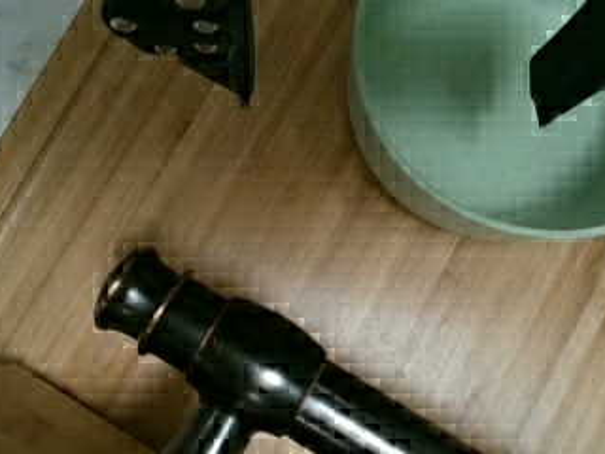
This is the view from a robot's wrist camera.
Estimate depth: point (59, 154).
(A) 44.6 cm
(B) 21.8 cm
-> B
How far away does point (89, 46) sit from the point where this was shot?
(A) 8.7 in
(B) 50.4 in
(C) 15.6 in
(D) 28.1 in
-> A
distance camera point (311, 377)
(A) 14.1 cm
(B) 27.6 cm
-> A
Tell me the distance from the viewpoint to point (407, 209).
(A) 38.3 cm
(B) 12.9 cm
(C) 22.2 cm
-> C
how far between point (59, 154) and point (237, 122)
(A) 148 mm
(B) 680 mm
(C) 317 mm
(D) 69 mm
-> D
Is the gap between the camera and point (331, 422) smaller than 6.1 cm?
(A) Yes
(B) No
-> B
